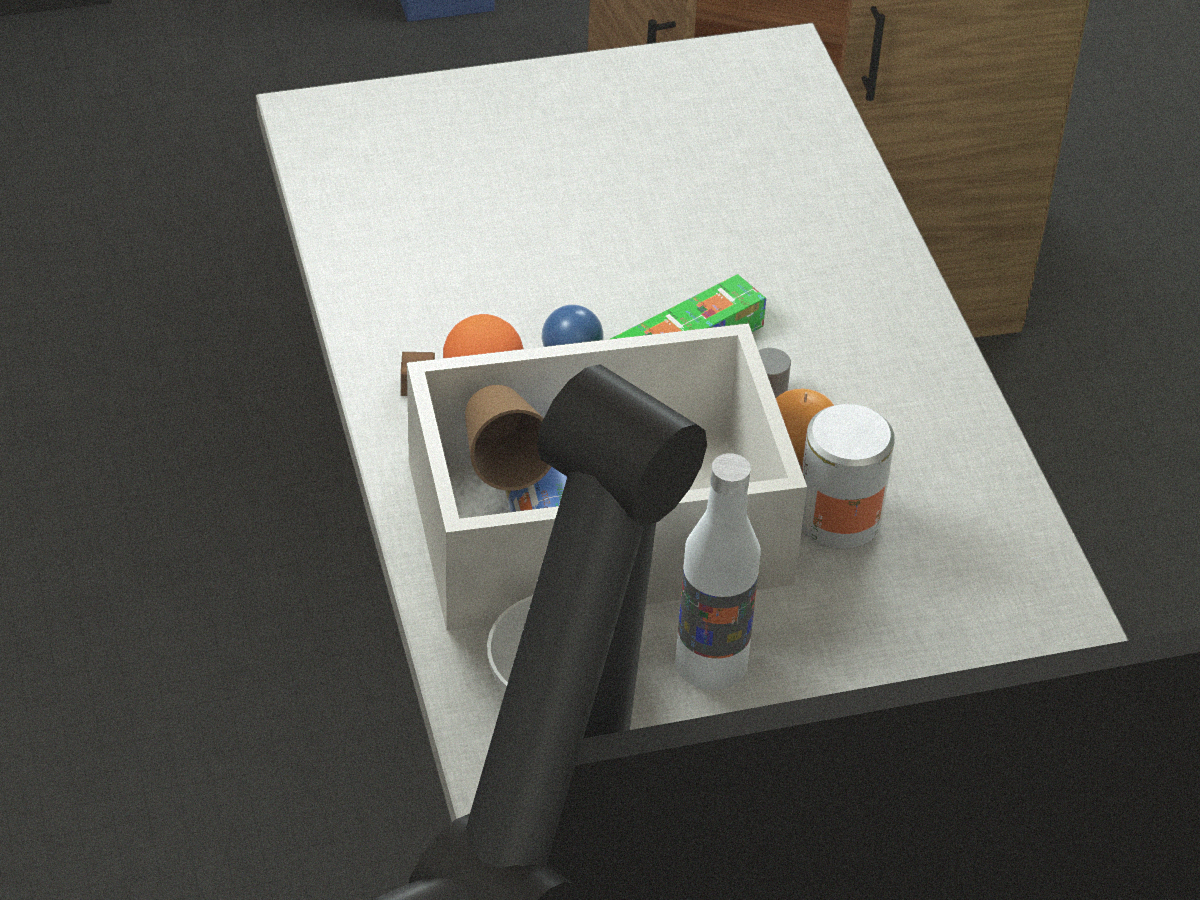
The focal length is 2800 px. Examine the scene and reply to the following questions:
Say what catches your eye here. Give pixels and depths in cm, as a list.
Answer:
- cup (504, 438): 240.2 cm
- can (846, 475): 234.7 cm

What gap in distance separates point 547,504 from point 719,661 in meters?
0.20

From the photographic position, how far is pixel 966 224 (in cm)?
378.7

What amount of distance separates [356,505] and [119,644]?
1.229 feet

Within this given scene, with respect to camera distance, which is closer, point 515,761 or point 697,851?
point 515,761

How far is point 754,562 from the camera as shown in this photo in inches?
87.02

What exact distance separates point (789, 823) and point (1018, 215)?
6.732 feet

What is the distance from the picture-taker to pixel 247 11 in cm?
442.1

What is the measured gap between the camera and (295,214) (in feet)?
8.86

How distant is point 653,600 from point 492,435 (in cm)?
19.9

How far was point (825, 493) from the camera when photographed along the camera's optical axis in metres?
2.37

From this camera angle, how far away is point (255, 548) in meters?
3.62

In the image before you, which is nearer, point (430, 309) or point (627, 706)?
point (627, 706)

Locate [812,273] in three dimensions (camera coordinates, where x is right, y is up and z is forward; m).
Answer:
(0.202, 0.168, 2.667)

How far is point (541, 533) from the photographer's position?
227.3 centimetres

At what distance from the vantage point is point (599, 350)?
240.5cm

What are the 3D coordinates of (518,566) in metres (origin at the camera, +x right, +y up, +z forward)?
(-0.067, -0.095, 2.296)

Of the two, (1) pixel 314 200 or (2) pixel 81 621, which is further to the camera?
(2) pixel 81 621
